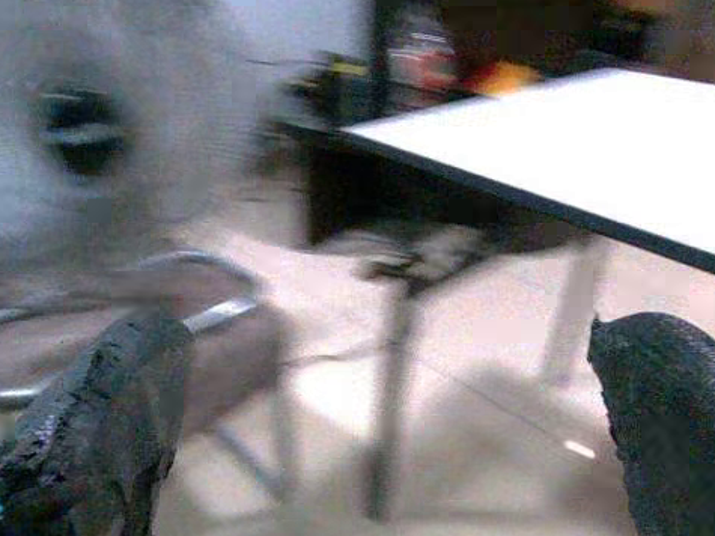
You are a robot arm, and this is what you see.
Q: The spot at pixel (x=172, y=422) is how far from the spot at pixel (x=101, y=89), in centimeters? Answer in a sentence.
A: The spot at pixel (x=101, y=89) and the spot at pixel (x=172, y=422) sit about 67.6 centimeters from each other.
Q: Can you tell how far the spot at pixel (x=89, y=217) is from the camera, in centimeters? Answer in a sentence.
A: From where the picture was taken, the spot at pixel (x=89, y=217) is about 72.9 centimeters away.
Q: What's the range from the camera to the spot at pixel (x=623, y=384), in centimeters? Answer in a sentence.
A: The distance between the lens and the spot at pixel (x=623, y=384) is 8.9 centimeters.
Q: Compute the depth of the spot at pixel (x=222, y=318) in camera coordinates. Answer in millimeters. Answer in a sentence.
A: The spot at pixel (x=222, y=318) is at a depth of 846 millimeters.
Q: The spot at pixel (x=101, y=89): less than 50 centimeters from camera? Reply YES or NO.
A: NO
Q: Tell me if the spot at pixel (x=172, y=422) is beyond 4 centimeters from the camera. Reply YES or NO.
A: YES
